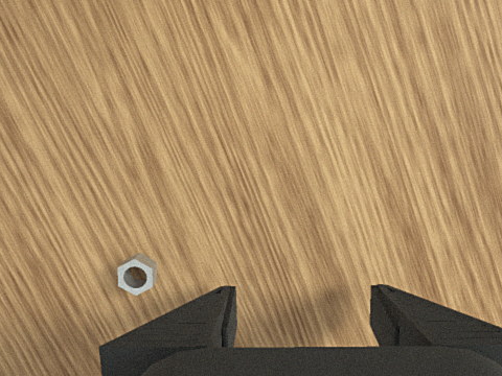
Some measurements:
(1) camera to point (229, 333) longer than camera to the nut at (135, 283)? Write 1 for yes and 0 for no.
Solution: 0
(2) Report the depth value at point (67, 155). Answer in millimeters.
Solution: That's 154 mm.
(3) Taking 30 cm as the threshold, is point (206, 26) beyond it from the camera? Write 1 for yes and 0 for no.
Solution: 0
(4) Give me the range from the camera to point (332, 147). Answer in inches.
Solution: 5.9 in, roughly.
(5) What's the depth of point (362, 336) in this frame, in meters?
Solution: It's about 0.167 m away.
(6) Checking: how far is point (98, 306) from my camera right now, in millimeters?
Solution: Around 168 mm.
